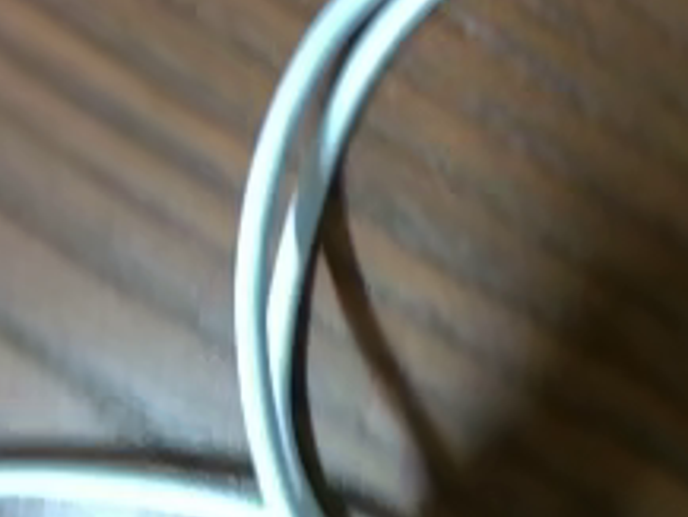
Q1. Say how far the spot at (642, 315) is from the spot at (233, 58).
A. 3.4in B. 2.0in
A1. B

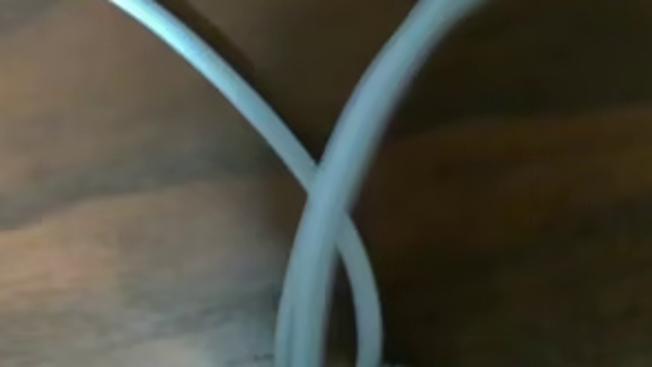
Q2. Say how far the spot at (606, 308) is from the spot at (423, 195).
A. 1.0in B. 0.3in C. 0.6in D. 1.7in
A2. A

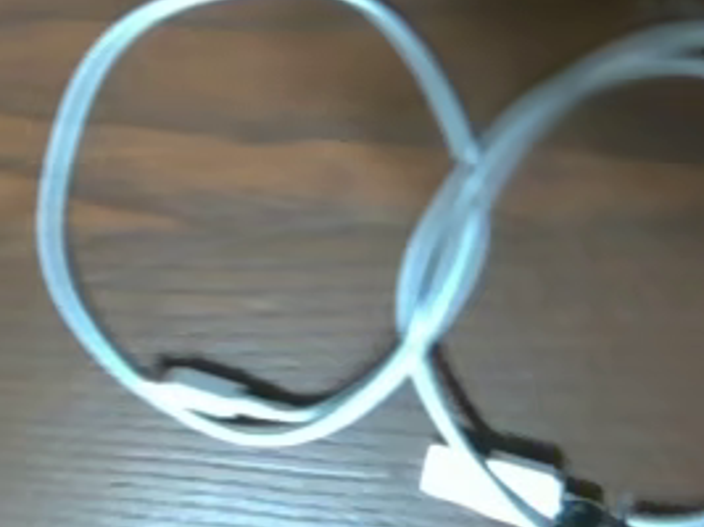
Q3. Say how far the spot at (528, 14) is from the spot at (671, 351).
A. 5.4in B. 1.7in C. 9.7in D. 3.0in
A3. D

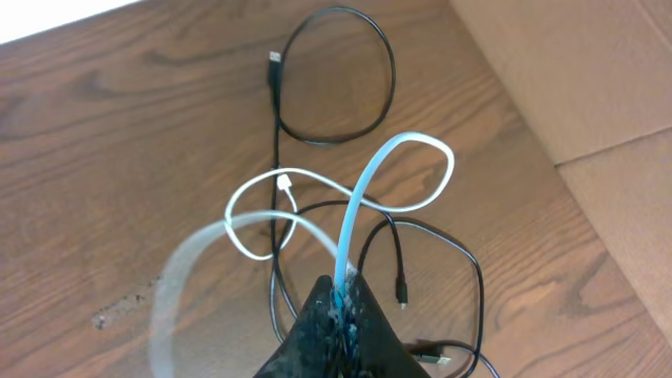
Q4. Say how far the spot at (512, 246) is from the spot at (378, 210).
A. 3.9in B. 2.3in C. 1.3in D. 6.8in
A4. D

